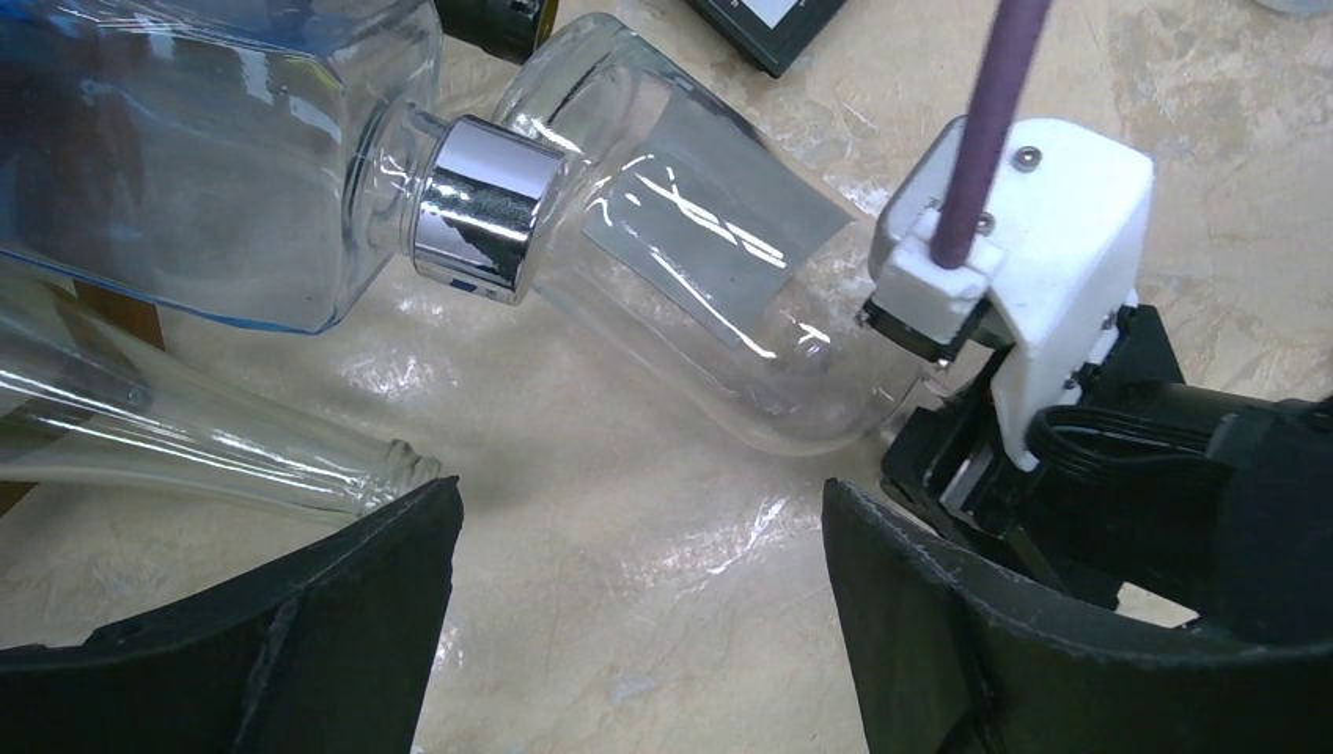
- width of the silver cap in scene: 21 mm.
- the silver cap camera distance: 125 mm.
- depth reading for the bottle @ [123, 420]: 183 mm.
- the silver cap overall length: 32 mm.
